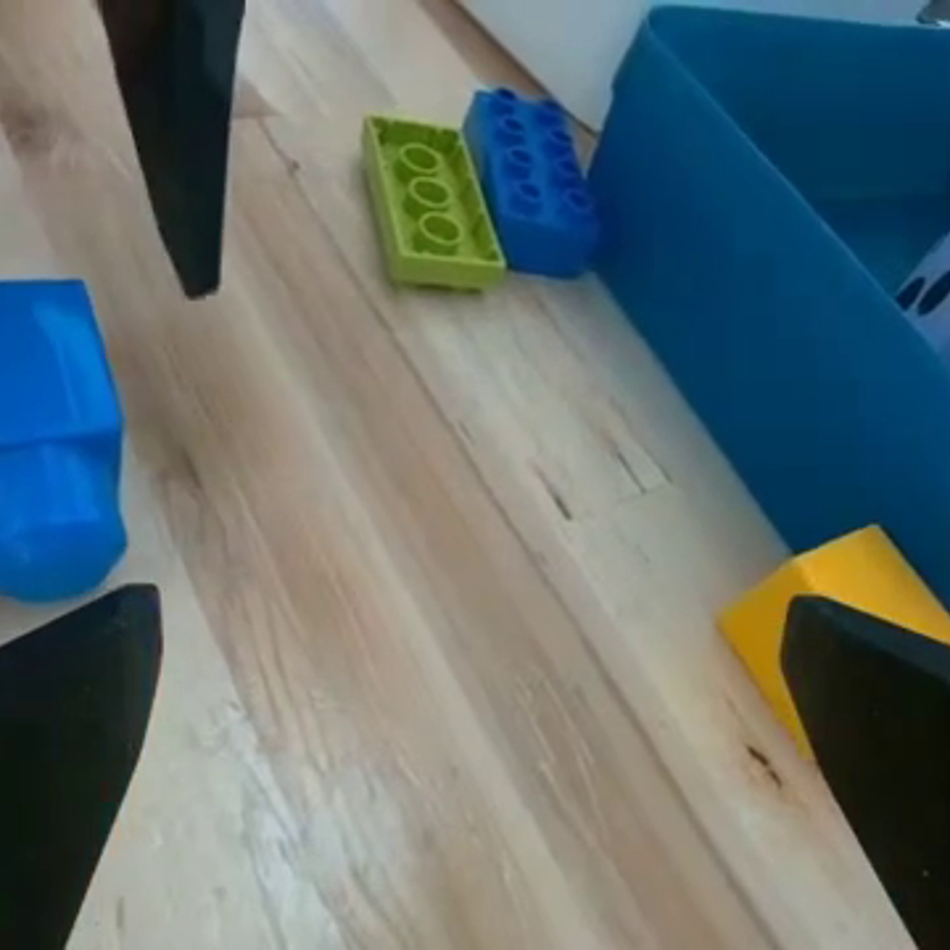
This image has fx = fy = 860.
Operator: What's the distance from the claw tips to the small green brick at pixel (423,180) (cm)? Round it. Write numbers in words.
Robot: Nineteen centimetres
